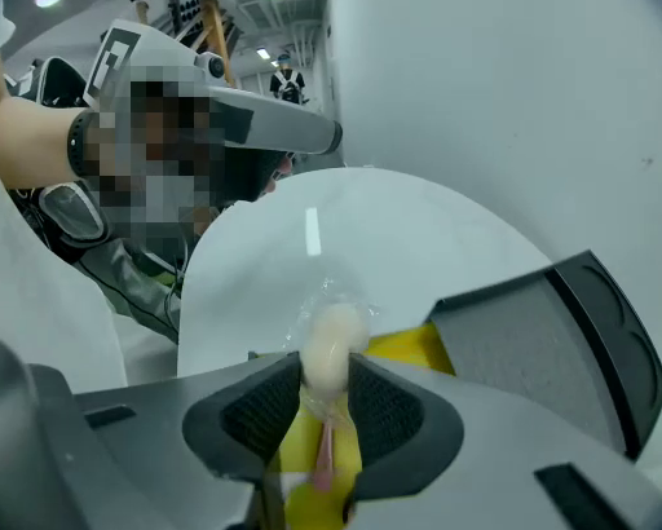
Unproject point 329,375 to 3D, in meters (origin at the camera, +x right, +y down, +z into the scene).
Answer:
(-0.001, 0.068, 0.110)

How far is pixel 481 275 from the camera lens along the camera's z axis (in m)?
0.228

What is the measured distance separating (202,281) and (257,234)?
123 millimetres

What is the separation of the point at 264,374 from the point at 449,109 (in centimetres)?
69.9

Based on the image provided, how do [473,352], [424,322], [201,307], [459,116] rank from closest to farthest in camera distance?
[473,352] → [424,322] → [201,307] → [459,116]

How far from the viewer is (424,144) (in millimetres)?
597

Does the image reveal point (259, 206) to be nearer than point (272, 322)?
No

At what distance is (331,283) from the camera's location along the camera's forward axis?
24.6cm

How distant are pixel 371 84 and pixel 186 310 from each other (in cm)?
138.1

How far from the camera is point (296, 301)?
23.3 cm

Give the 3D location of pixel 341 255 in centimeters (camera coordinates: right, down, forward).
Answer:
(1.6, -1.4, 27.8)

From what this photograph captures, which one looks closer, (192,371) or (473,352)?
(473,352)

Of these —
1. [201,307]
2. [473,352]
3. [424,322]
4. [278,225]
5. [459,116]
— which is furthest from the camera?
[459,116]

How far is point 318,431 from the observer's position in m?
0.136

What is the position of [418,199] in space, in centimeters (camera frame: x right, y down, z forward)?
(17.4, -12.9, 35.9)

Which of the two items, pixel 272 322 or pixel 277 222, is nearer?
pixel 272 322

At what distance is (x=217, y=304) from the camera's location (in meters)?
0.240

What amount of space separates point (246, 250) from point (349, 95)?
6.015 ft

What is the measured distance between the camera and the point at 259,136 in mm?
90

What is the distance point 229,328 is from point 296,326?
0.279 ft

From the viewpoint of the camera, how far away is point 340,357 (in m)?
0.116

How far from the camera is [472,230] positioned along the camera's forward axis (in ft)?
0.944

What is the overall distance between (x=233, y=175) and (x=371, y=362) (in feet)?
0.563
